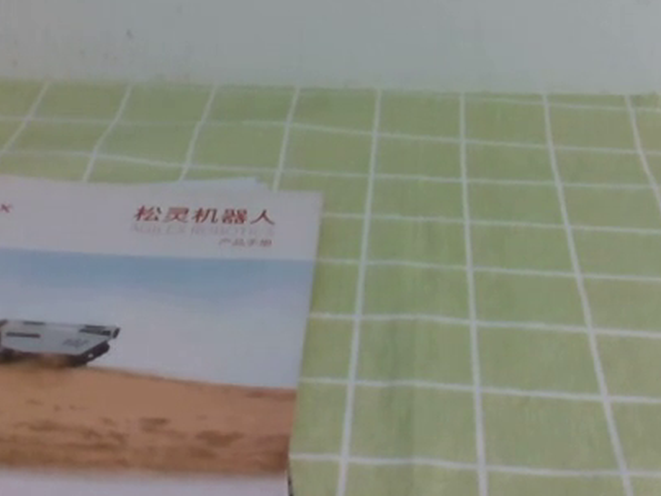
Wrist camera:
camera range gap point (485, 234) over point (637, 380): 0.08 metres
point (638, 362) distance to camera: 0.39 metres
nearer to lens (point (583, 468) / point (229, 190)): point (583, 468)
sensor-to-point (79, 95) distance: 0.59 metres
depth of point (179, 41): 0.59 metres
